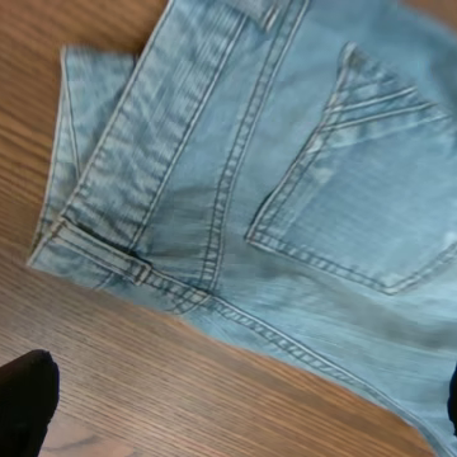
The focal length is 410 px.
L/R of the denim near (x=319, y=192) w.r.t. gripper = Right.
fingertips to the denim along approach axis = 184mm.
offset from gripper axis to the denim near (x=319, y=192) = Right by 41mm, down by 25mm.
